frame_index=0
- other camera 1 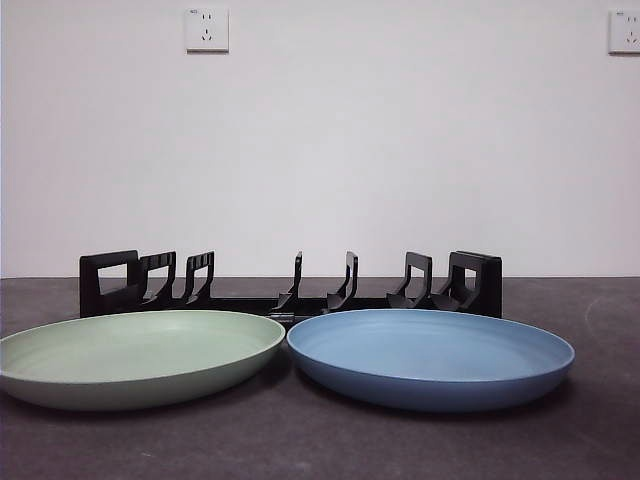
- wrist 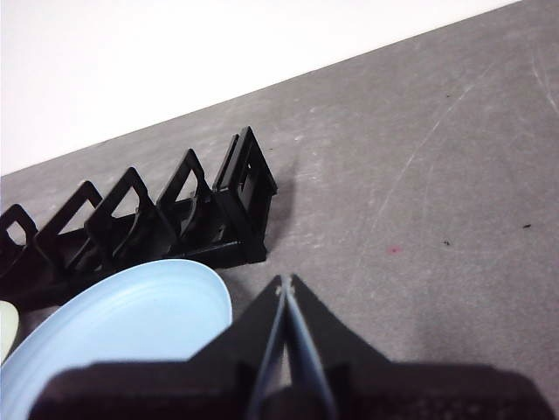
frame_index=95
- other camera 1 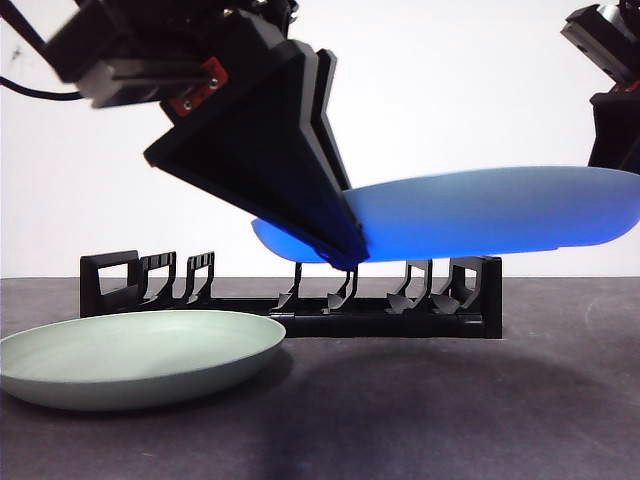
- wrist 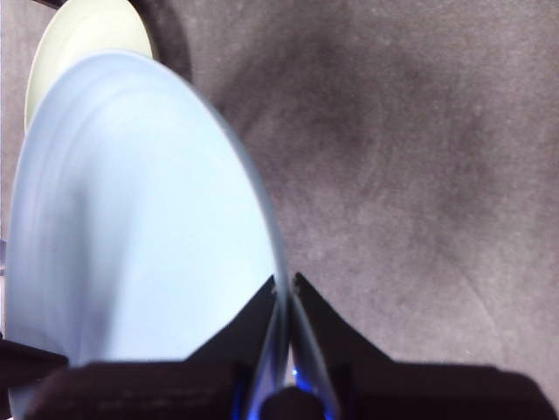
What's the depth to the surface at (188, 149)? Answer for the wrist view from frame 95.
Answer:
16.7cm
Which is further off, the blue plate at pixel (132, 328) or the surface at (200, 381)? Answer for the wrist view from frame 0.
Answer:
the blue plate at pixel (132, 328)
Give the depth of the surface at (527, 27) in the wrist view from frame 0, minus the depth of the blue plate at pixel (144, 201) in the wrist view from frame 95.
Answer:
35.6cm
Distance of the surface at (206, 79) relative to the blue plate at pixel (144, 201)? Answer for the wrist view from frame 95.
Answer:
14.9cm
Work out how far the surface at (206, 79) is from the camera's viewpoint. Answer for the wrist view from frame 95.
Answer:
30.3cm
